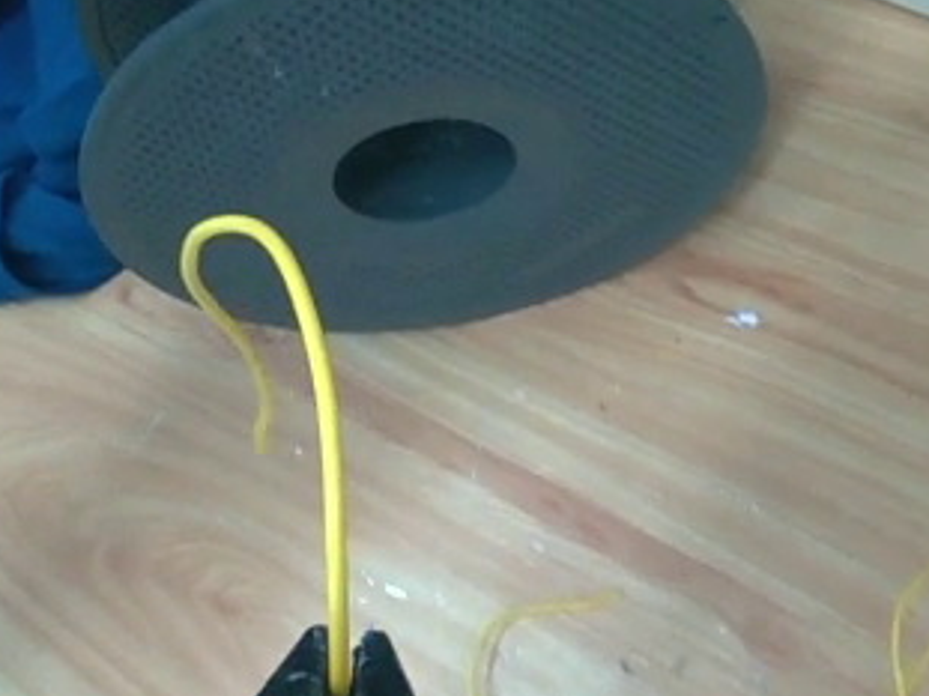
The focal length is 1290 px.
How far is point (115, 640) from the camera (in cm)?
50.5
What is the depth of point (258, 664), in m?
0.477
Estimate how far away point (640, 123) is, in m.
0.367
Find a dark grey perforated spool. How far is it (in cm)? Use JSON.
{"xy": [467, 97], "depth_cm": 34.6}
